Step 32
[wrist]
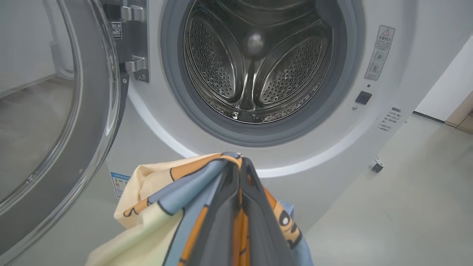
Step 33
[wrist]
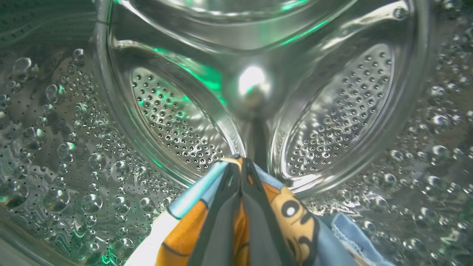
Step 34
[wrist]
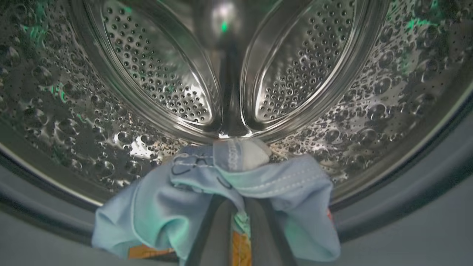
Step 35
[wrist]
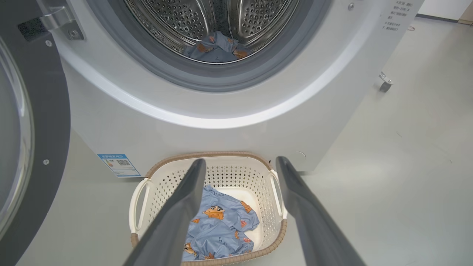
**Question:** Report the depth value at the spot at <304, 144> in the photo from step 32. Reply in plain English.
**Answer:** The camera sees the spot at <304, 144> in the photo from step 32 at a depth of 0.387 metres.

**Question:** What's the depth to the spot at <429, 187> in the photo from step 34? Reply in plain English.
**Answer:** The spot at <429, 187> in the photo from step 34 appears at a camera distance of 0.188 metres.

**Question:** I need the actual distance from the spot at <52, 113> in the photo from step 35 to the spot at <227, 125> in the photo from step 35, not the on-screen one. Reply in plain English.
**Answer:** The distance separating the spot at <52, 113> in the photo from step 35 and the spot at <227, 125> in the photo from step 35 is roughly 0.278 metres.

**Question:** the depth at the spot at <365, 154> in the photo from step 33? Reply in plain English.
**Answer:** Measured from the camera, the spot at <365, 154> in the photo from step 33 is 0.282 metres away.

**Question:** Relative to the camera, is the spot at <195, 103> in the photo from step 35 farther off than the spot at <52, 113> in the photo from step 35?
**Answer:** yes

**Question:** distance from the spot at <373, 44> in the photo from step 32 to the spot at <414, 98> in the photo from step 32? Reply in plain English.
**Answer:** The 3D distance between the spot at <373, 44> in the photo from step 32 and the spot at <414, 98> in the photo from step 32 comes to 0.125 metres.

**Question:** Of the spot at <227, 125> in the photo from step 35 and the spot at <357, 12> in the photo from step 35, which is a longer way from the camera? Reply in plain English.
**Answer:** As for the spot at <227, 125> in the photo from step 35 and the spot at <357, 12> in the photo from step 35, the farther away is the spot at <227, 125> in the photo from step 35.

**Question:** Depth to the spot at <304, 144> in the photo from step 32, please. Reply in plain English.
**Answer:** Seen from the camera, the spot at <304, 144> in the photo from step 32 lies at a depth of 0.387 metres.

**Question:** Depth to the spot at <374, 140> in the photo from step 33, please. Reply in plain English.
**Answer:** The photo places the spot at <374, 140> in the photo from step 33 at a depth of 0.282 metres.

